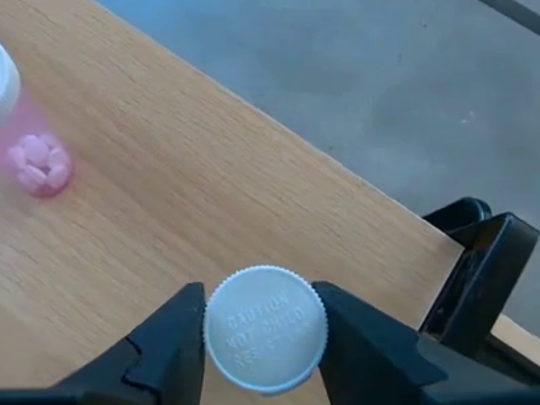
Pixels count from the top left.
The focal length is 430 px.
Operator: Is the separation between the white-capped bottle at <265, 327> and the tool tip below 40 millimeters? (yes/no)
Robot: yes
